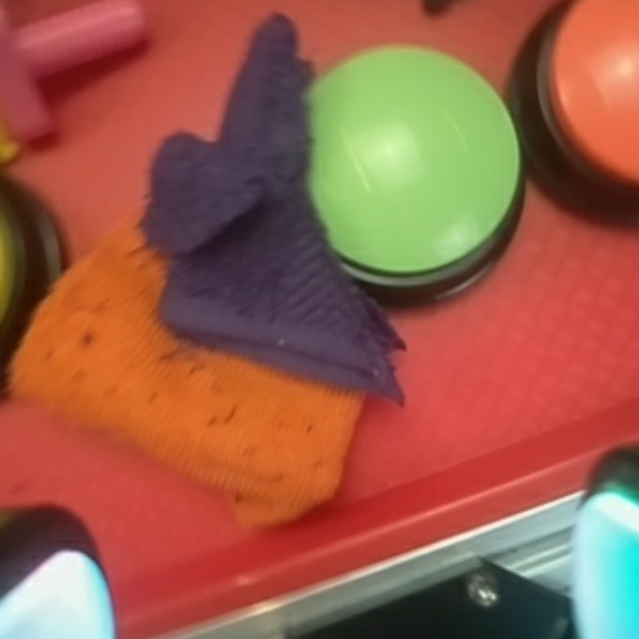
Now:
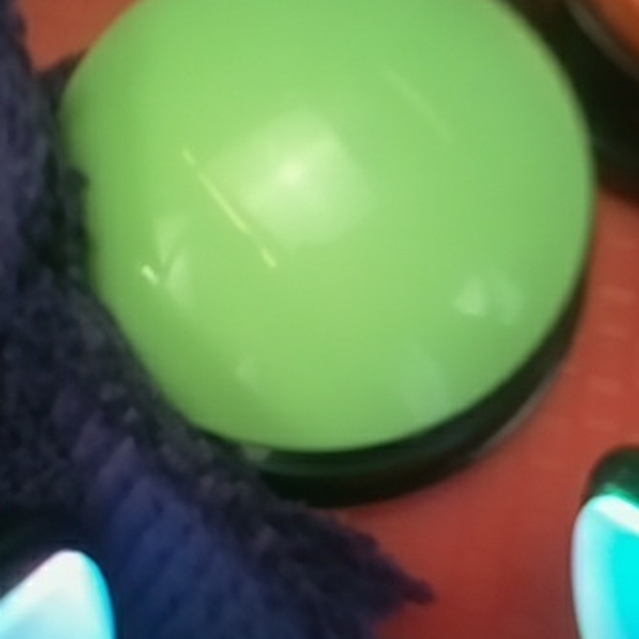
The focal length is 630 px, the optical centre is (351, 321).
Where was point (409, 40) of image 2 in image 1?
[457, 110]
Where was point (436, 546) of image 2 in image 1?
[414, 337]
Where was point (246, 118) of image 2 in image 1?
[383, 128]
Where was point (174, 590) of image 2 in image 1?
[321, 295]
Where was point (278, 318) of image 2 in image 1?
[378, 210]
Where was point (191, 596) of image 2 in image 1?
[327, 298]
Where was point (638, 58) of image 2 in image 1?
[562, 135]
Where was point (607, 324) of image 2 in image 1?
[524, 258]
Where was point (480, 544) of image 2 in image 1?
[434, 342]
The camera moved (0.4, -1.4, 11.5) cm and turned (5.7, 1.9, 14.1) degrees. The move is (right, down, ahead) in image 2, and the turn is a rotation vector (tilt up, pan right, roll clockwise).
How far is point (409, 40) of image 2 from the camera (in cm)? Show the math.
In image 1: (457, 110)
Lens distortion: small
With the camera's turn undone = (457, 110) rotated by (-5.7, -1.9, -14.1) degrees = (388, 162)
Disparity in y = 162 − 40 = 122 px
Pixels from centre = 162 − 321 = -159 px
Depth = (focal length × move down − pixels from centre × move ahead) ÷ disparity = (630 × (-1.4) − (-159) × 11.5) ÷ 122 = (-882 − (-1828.5)) ÷ 122 = 946.5 ÷ 122 = 7.8 cm
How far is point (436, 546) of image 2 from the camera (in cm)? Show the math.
In image 1: (414, 337)
Lens distortion: small
With the camera's turn undone = (414, 337) rotated by (-5.7, -1.9, -14.1) degrees = (403, 386)
Disparity in y = 386 − 546 = -160 px
Pixels from centre = 386 − 321 = 65 px
Depth = (focal length × move down − pixels from centre × move ahead) ÷ disparity = (630 × (-1.4) − 65 × 11.5) ÷ (-160) = (-882 − 747.5) ÷ (-160) = -1629.5 ÷ (-160) = 10.2 cm
